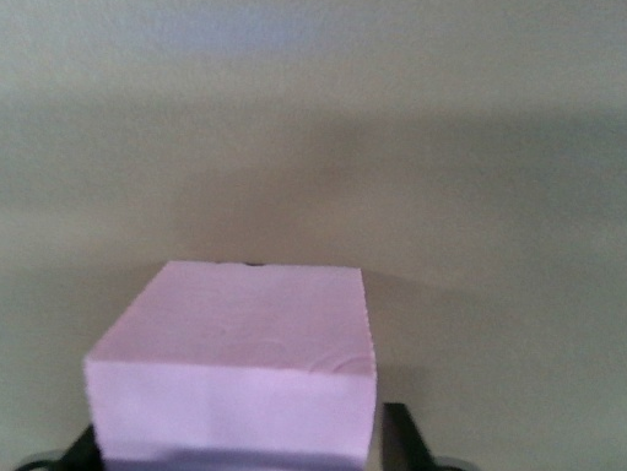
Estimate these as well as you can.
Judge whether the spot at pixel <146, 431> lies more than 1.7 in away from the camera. yep
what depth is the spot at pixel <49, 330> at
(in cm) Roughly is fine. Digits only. 16
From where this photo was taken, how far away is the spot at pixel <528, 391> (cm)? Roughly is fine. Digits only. 17
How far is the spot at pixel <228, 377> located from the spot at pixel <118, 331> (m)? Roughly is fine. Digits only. 0.03
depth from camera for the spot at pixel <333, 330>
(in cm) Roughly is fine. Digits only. 11
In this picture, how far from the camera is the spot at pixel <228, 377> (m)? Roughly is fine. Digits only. 0.09
